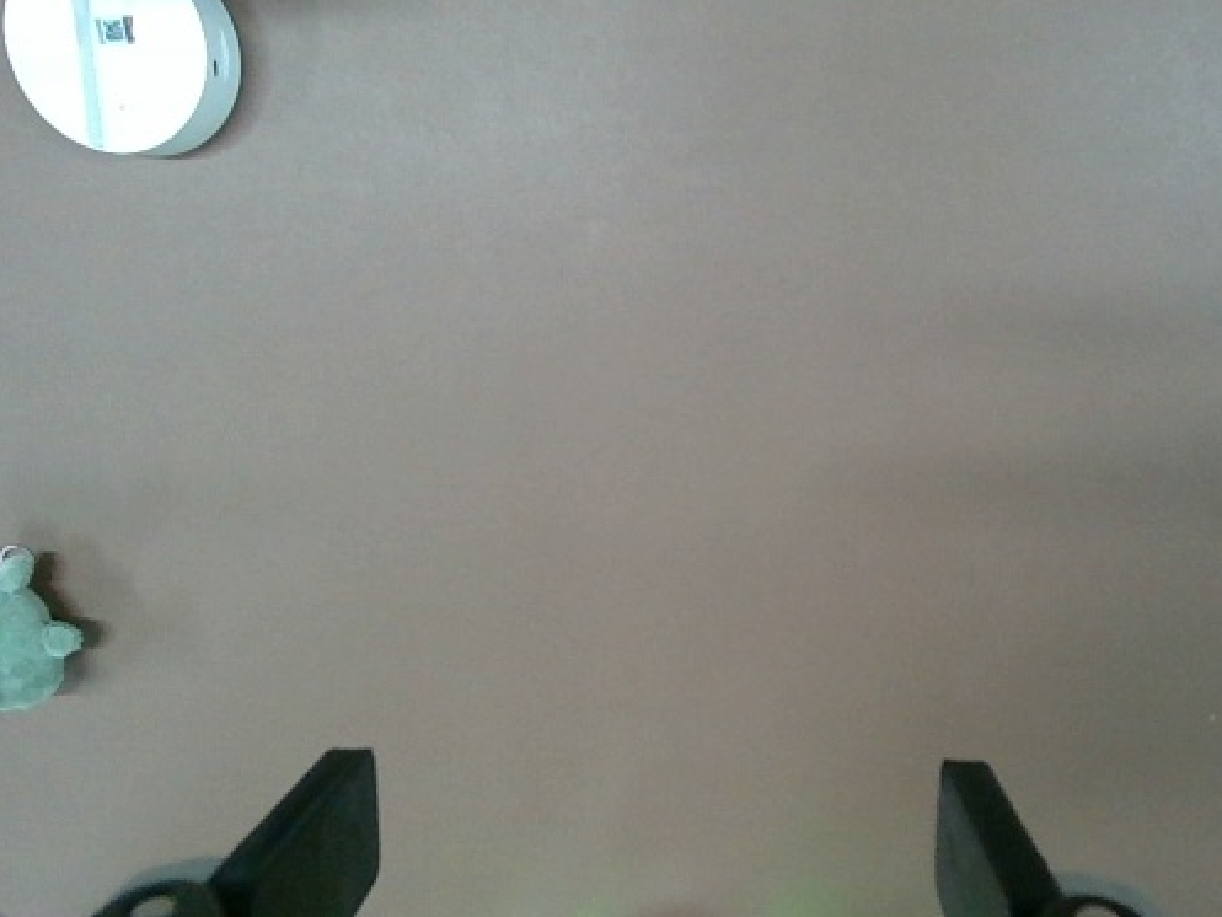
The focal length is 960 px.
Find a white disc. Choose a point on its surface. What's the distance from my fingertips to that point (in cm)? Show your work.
Where the fingertips would meet: pixel (661, 815), depth ≈ 16.4 cm
White disc: pixel (126, 57), depth ≈ 54.0 cm
Forward = object depth − fingertip depth = 54.0 − 16.4 = 37.6 cm
Right of the fingertips ≈ -33.0 cm
Down from the fingertips ≈ -29.0 cm
Straight-line distance = √(forward² + right² + down²) = √(37.6² + (-33.0)² + (-29.0)²) = 57.8 cm
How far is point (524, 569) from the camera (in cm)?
64.0
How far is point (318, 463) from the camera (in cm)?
62.8
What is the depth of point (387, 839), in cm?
70.4
